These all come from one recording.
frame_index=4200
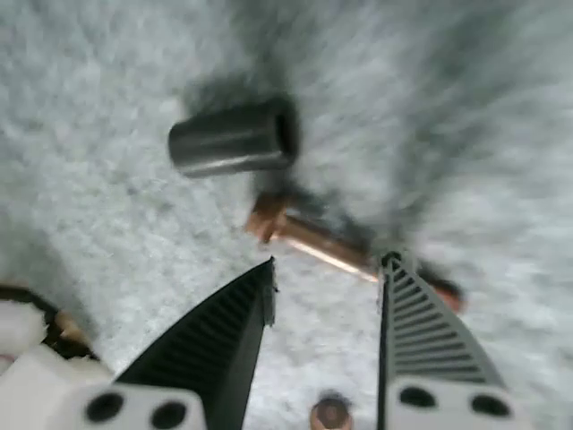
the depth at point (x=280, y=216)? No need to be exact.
6 in.
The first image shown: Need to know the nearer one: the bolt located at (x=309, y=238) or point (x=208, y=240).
The bolt located at (x=309, y=238) is the nearer one.
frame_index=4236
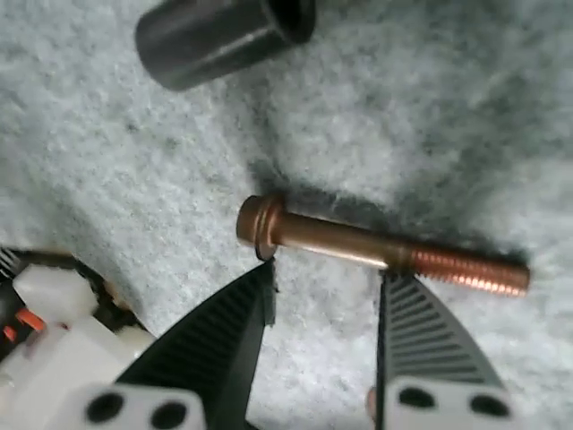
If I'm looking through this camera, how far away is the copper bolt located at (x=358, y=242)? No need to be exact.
It's roughly 5 in from the lens.
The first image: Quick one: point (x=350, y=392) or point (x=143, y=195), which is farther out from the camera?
Point (x=350, y=392), I'd say.
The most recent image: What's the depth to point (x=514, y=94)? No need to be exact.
It's 3 in away.
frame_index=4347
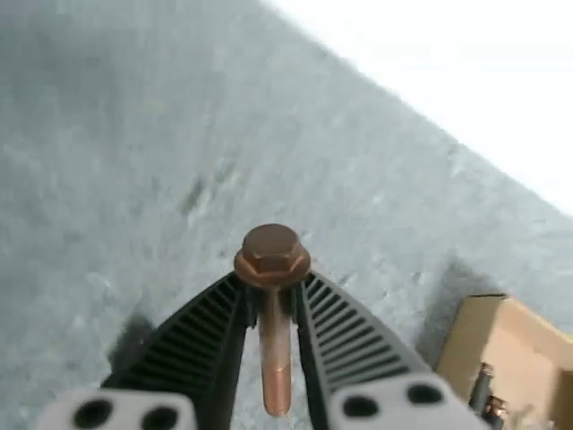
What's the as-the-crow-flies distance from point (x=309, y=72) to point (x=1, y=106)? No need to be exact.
It's about 11 in.
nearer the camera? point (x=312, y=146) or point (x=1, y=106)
Point (x=1, y=106) is closest.
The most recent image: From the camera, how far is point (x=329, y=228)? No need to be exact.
It's 15 in away.
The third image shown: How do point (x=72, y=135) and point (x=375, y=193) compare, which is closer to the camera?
The nearer one is point (x=72, y=135).
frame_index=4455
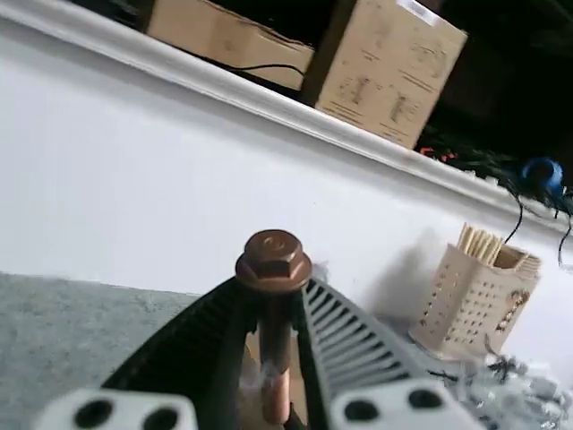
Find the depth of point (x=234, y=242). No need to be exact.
Around 20 in.
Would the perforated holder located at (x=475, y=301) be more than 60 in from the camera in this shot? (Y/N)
N
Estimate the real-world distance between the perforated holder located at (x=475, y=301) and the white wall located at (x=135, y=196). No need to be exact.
About 19 in, straight-line.
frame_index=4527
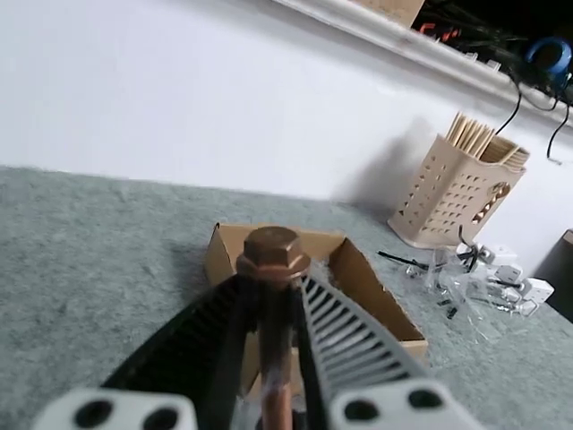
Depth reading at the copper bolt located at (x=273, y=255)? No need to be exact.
Depth: 4 in.
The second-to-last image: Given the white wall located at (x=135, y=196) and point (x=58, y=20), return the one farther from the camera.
The white wall located at (x=135, y=196) is further away.
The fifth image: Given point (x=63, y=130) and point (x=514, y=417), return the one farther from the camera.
Point (x=63, y=130), it's more distant.
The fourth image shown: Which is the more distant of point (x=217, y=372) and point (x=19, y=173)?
Point (x=19, y=173) is the farther one.
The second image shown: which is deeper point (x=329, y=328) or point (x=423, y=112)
Point (x=329, y=328) is the more distant one.
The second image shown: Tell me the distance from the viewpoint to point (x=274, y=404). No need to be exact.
About 10 in from the camera.
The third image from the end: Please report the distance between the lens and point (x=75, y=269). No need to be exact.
Looks like 12 in.
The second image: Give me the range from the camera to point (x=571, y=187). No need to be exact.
Somewhere near 4 in.
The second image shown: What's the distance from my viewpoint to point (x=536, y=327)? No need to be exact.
Somewhere near 5 in.
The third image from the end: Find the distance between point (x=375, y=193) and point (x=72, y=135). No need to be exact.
They're about 11 in apart.
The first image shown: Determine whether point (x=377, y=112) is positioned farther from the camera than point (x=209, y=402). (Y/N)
Y
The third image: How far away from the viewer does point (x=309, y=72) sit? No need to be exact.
Around 16 in.
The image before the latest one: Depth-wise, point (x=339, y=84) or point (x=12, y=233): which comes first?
Point (x=12, y=233) sits closer.
